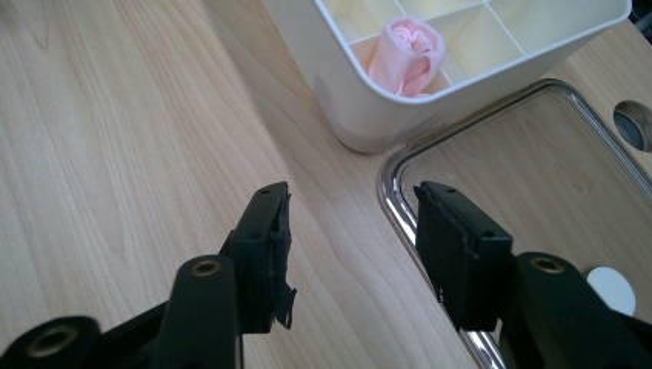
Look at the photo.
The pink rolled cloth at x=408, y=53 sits 17.8 cm from the camera.
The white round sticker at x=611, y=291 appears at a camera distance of 22.2 cm.
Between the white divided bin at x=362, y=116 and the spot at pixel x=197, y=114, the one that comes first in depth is the white divided bin at x=362, y=116.
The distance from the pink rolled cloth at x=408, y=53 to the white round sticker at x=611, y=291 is 20.9 cm.
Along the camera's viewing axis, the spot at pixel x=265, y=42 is 24.2 cm out.
